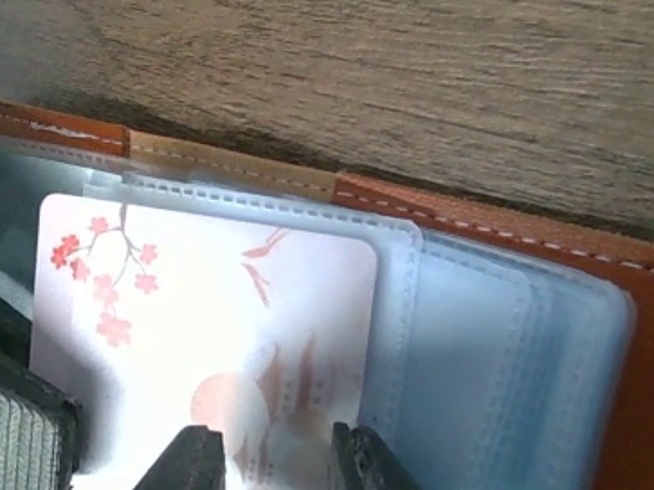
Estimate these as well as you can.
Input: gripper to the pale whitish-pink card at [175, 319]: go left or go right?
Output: left
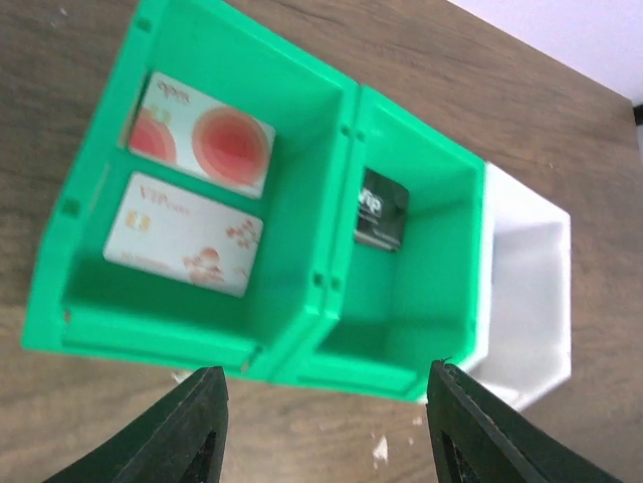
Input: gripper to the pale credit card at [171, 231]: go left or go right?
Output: left
